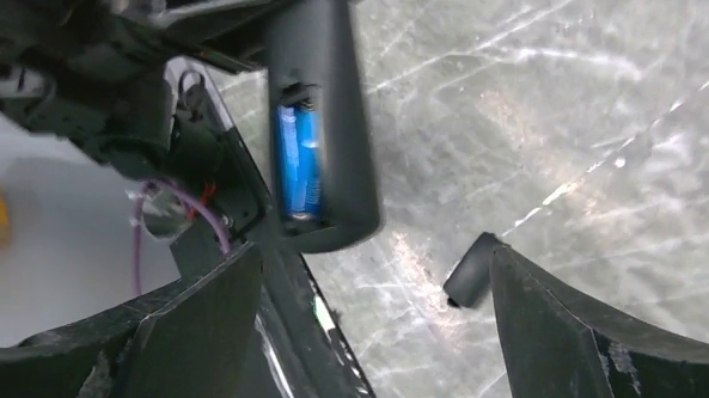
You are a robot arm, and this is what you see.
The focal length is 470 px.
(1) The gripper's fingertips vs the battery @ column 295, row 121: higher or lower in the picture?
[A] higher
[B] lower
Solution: B
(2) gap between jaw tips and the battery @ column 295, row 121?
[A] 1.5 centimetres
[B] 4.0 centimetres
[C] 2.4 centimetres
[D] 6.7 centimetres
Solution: D
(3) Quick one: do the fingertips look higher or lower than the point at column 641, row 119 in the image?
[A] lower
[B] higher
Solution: A
